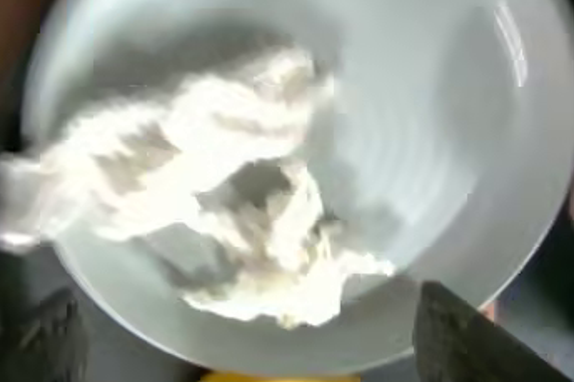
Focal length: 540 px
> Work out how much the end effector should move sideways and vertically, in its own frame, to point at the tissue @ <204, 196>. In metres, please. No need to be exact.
Left by 0.02 metres / down by 0.05 metres.
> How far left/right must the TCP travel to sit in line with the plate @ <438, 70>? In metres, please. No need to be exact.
Right by 0.07 metres.
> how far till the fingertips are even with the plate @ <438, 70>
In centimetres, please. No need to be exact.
12 centimetres.
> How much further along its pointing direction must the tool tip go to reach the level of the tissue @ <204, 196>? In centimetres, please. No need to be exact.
11 centimetres.
